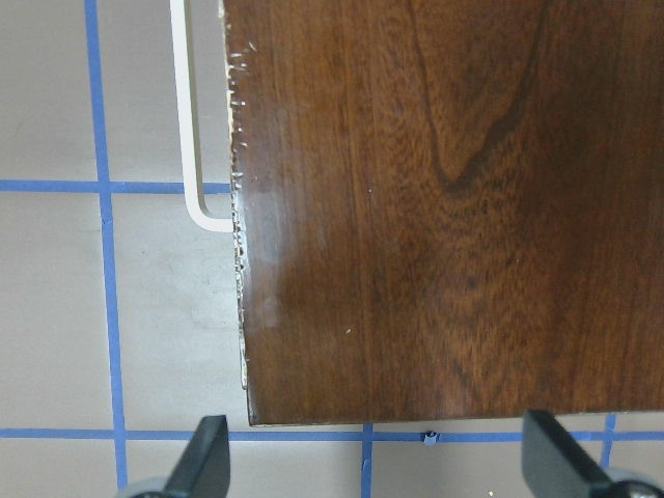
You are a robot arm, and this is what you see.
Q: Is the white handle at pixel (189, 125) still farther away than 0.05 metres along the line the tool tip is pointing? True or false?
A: True
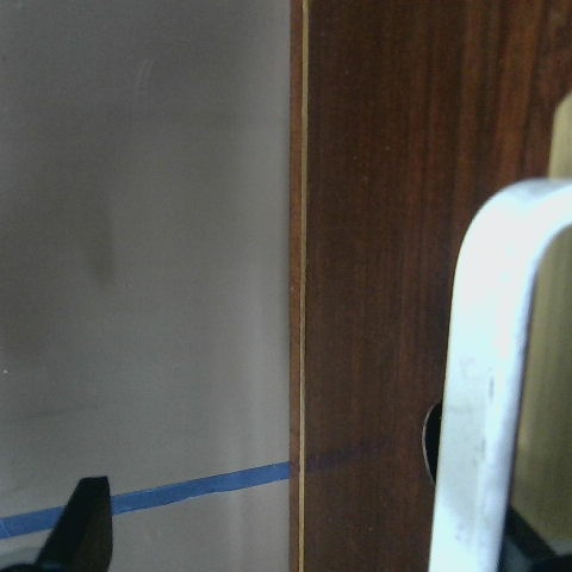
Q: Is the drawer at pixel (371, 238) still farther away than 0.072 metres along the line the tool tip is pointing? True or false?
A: False
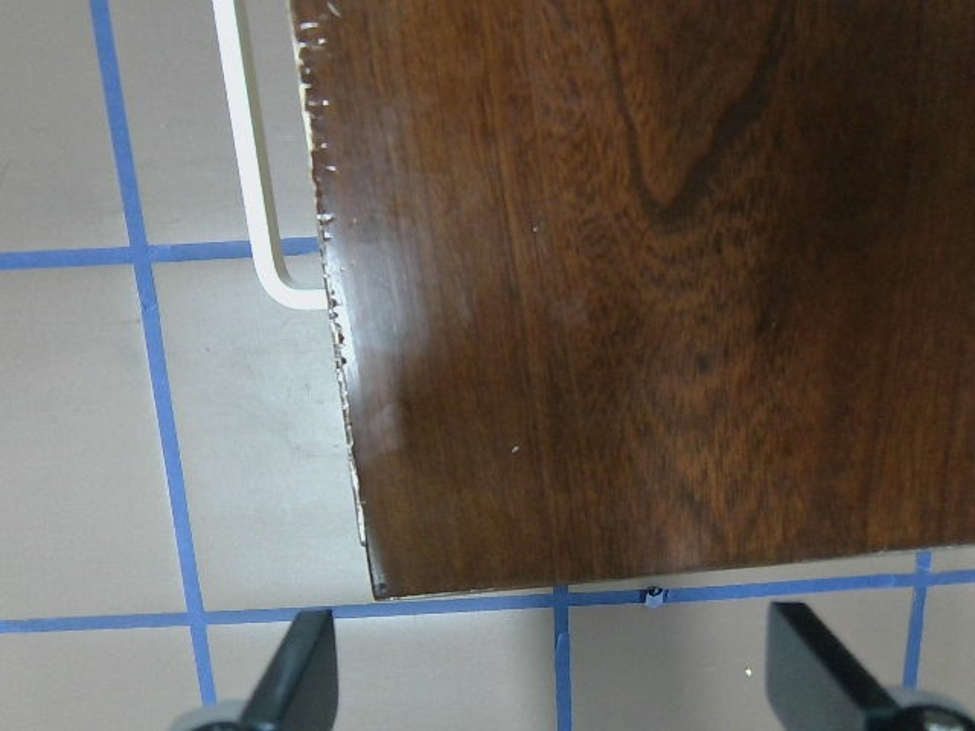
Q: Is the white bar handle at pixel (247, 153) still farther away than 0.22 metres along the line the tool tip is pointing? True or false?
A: False
